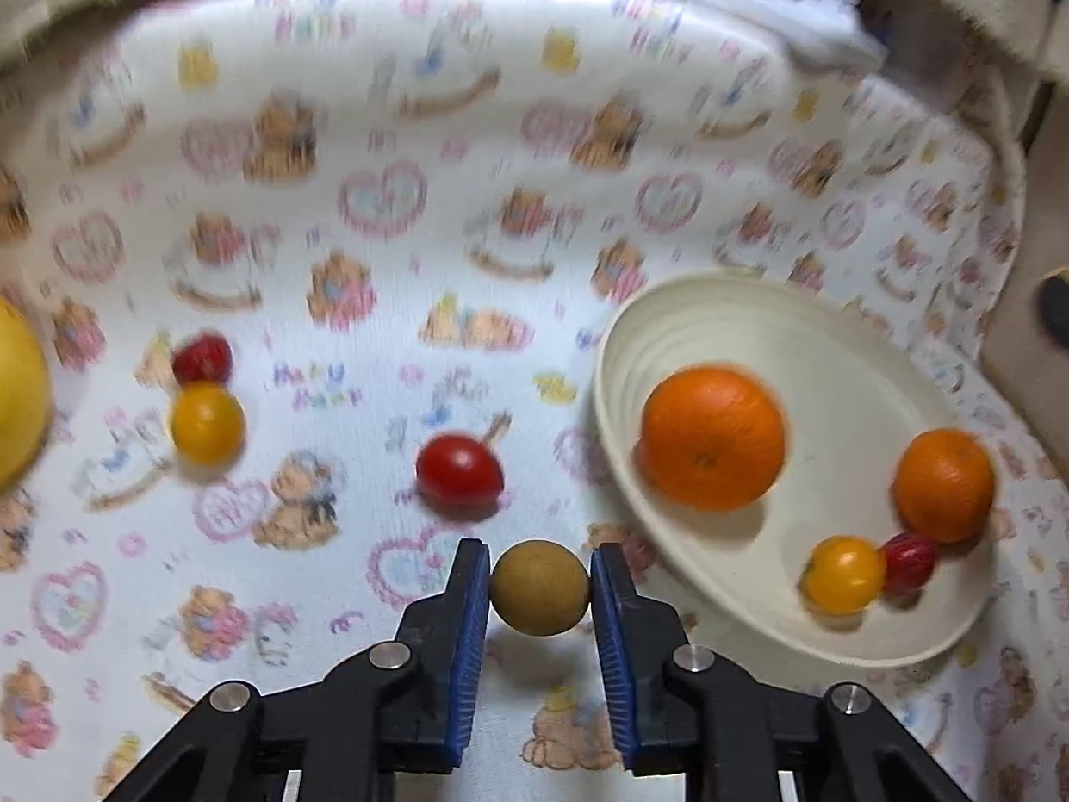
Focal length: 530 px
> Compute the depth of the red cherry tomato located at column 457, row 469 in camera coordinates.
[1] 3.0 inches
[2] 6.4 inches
[2]
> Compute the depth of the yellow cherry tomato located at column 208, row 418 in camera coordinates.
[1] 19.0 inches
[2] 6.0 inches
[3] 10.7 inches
[2]
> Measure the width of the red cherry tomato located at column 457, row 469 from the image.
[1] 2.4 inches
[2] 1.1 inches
[2]
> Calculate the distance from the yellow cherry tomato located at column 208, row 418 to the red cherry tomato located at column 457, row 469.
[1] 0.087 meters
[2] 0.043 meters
[1]
